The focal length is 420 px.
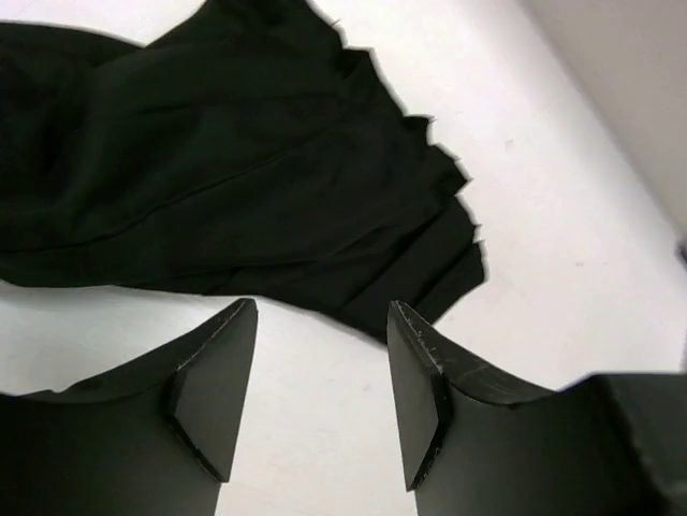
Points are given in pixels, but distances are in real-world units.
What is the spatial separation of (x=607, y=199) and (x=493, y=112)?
26.5 cm

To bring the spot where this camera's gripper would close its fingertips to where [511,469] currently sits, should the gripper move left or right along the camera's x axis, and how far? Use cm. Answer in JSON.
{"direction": "right", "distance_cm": 2.6}

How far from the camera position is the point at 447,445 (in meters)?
0.070

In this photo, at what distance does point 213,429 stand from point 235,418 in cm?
2.4

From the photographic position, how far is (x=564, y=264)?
0.542 metres

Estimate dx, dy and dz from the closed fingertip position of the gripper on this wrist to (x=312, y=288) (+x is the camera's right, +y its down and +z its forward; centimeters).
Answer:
(-1.2, 0.4, 18.1)

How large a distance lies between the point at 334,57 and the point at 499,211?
0.821 feet

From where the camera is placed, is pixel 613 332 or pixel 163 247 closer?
pixel 163 247

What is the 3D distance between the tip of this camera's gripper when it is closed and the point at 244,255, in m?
0.126

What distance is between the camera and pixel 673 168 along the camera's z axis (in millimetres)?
637

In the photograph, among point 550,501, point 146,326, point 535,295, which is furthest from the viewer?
point 535,295

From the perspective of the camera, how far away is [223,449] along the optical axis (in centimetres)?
10.9

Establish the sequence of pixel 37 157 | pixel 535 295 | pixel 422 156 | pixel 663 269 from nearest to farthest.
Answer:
pixel 37 157 < pixel 422 156 < pixel 535 295 < pixel 663 269

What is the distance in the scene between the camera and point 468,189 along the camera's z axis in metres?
0.449

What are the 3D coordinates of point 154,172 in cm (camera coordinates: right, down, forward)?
(-10.1, -5.0, 23.4)

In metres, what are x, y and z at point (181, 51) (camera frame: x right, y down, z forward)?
(-0.097, -0.133, 0.264)

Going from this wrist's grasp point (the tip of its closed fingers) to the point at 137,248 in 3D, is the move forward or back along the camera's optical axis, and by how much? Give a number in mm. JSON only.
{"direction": "forward", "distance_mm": 77}

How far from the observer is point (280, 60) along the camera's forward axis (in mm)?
317

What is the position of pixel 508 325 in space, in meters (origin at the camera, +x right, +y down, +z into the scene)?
(0.196, 0.072, 0.477)

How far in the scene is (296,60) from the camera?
32.7 cm

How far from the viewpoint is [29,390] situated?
245 mm

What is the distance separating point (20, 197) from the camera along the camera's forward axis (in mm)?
212

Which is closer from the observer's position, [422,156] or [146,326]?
[146,326]

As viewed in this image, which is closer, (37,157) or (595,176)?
(37,157)

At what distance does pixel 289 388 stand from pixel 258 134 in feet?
0.630

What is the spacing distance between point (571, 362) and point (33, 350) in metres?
0.575

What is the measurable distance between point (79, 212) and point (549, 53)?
1.916ft
